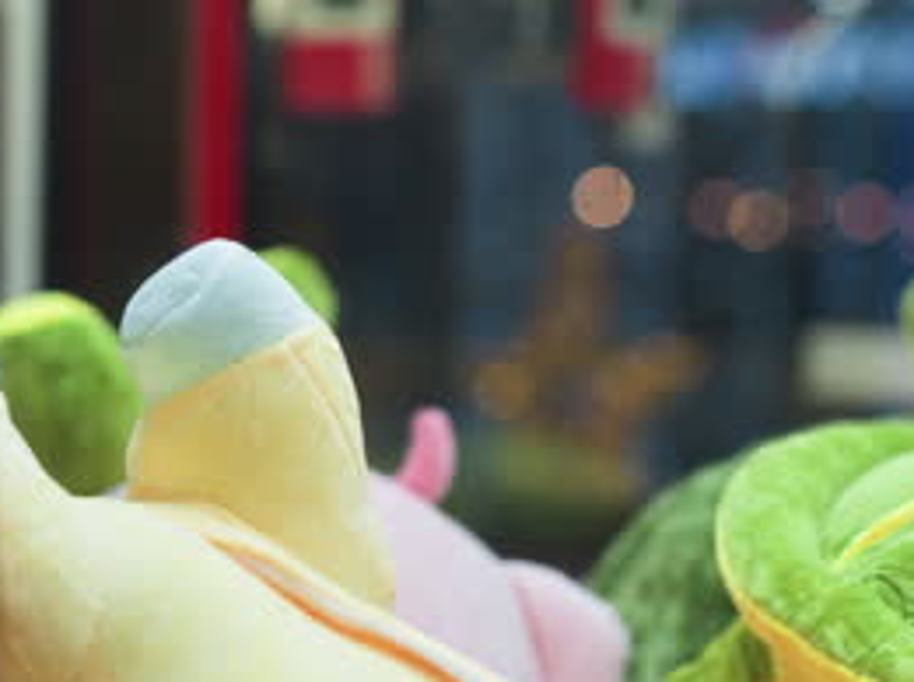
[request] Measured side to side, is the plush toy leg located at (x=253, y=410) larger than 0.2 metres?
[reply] no
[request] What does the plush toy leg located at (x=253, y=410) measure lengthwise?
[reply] about 0.131 metres
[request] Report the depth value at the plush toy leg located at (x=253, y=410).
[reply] about 1.101 metres
